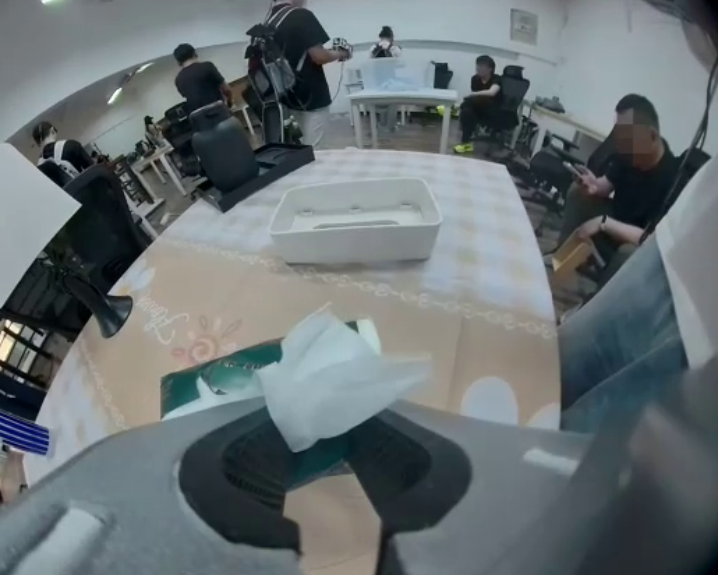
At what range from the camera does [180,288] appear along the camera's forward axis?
0.28 meters

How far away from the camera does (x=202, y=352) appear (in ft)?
0.70

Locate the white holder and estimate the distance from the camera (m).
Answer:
(356,236), 0.248 m

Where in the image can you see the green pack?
(205,384)

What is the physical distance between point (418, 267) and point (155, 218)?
3.50m

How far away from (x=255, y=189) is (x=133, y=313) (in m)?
0.39

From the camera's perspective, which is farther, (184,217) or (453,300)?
(184,217)

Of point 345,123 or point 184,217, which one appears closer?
point 184,217

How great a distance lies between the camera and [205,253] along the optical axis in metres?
0.33

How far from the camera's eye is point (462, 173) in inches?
17.16

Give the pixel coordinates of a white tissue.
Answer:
[333, 370]

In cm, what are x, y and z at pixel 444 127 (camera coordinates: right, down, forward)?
(75.3, -132.4, 150.9)

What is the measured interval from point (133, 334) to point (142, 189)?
3.72 meters

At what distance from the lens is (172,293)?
0.905 feet

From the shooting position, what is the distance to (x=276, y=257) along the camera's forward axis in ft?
1.00

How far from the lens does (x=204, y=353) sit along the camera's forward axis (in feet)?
0.70

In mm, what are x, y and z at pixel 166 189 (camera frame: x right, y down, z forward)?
(-3414, -1850, 2675)

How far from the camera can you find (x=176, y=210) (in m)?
2.06

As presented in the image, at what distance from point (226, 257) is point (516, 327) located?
42.9cm

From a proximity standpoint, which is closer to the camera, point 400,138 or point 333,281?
point 333,281
